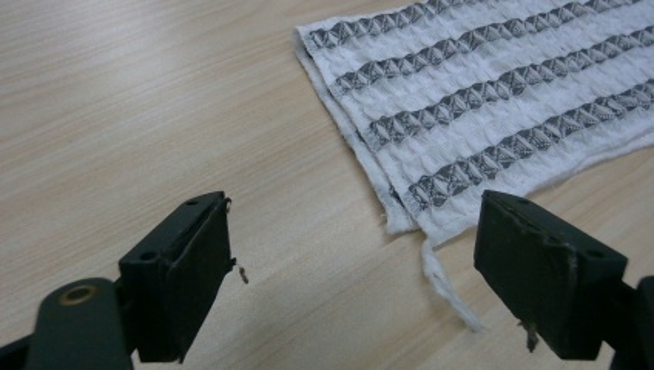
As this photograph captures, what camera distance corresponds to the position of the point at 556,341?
6.6 centimetres

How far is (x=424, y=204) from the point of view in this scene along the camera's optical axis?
0.141 m

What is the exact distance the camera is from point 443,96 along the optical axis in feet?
0.561

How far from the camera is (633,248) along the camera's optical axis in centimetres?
13.3

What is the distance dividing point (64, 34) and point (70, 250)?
139mm

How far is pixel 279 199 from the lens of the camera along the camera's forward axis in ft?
0.467

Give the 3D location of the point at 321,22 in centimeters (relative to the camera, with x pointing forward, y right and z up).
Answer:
(19.7, -0.3, 9.6)

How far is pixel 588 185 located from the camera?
0.146 metres

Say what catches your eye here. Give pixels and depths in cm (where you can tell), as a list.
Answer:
- striped cloth [477,99]: 17.0 cm
- loose thread [448,284]

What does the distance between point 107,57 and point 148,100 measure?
0.045 metres

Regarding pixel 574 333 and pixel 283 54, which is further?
pixel 283 54

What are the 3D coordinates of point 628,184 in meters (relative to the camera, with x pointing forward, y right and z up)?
(0.147, 0.133, 0.000)

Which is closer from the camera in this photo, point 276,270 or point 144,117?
point 276,270

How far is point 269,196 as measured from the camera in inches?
5.64

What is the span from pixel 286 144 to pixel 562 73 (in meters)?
0.153

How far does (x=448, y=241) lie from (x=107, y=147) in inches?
6.22

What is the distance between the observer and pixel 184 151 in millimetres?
154

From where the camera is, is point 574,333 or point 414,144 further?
point 414,144
